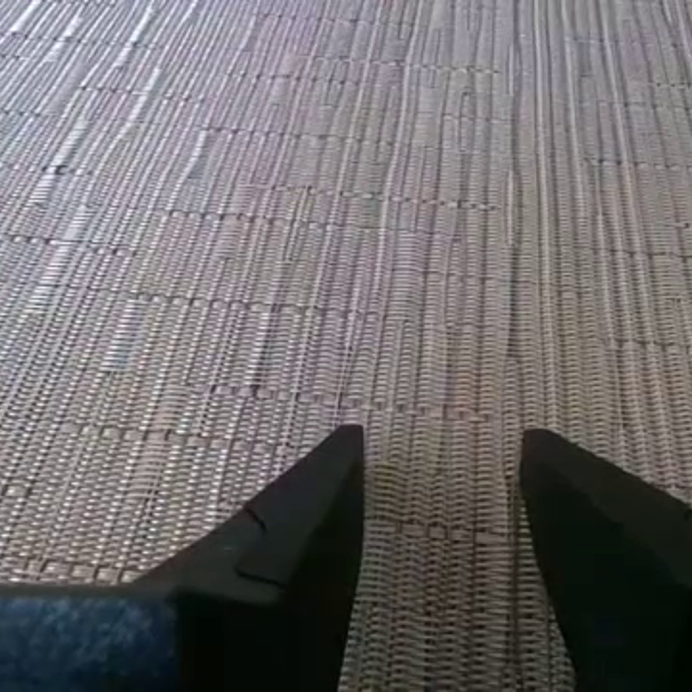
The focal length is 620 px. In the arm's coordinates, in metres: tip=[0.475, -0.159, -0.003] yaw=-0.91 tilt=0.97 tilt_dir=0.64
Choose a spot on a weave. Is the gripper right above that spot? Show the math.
Weave: pixel (437, 387)
Going straight down, the gripper lands at: (434, 490)
Gap right in the picture ≈ 0.002 m
Gap up in the picture ≈ 0.024 m
Picture right, in the arm's axes = (cos(yaw), sin(yaw)) = (cos(-0.91), sin(-0.91)) = (0.614, -0.790)
Picture up, in the arm's axes = (-sin(yaw), cos(yaw)) = (0.790, 0.614)
Move = gap right × picture right + gap up × picture up = 0.002 × (0.614, -0.790) + 0.024 × (0.790, 0.614) = (0.020, 0.013) m
Goal = tip + move = (0.475, -0.159) + (0.020, 0.013) = (0.495, -0.146) m
Length of the move = √(0.020² + 0.013²) = 0.024 m
Lined up (within 0.02 m)? 0.024 ≥ 0.02, so no
